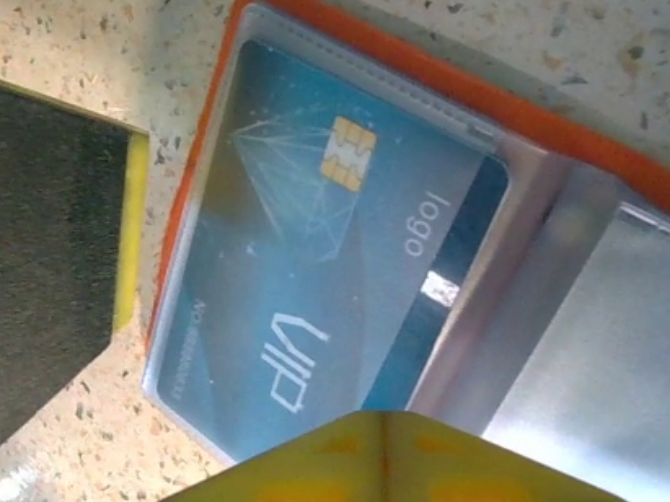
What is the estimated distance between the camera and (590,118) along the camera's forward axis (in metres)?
0.10

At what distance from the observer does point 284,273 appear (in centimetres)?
13.2

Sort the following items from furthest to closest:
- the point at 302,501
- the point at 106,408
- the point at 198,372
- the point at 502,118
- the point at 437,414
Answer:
1. the point at 106,408
2. the point at 198,372
3. the point at 437,414
4. the point at 502,118
5. the point at 302,501

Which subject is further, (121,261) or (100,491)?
(100,491)

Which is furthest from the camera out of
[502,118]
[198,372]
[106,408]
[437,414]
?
[106,408]

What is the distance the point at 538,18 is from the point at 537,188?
0.03m

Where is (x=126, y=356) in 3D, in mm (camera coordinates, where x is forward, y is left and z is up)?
(172, 54, -27)

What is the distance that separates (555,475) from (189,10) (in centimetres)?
10.9

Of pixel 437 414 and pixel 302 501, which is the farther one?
pixel 437 414

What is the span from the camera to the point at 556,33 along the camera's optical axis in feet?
0.31

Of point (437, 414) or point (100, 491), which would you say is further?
point (100, 491)

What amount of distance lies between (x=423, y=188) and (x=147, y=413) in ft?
0.35

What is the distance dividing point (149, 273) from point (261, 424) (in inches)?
1.79

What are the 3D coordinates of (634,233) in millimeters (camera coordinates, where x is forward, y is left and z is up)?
(96, -47, 3)

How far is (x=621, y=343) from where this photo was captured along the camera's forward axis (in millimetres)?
102

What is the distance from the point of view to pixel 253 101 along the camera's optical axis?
0.12 meters

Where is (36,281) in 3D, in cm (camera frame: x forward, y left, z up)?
(8.7, 3.9, -0.4)

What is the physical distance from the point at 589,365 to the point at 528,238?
2.4cm

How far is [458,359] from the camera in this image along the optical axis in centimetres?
11.8

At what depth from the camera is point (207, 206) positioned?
0.14 m

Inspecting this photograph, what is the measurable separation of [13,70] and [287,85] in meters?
0.09

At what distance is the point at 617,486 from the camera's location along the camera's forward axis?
10.8 centimetres

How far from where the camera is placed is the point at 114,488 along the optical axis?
19.3cm
